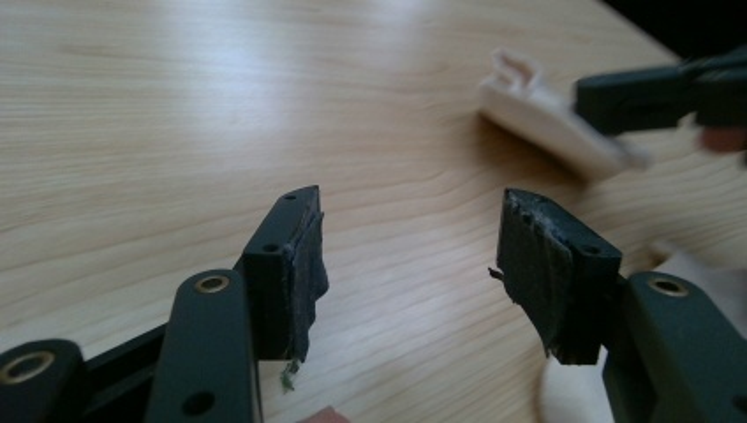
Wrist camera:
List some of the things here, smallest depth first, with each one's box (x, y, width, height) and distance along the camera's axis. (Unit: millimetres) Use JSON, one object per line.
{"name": "beige plastic object", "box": [539, 241, 208, 182], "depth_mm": 135}
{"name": "beige plastic object", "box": [479, 49, 171, 131], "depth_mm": 200}

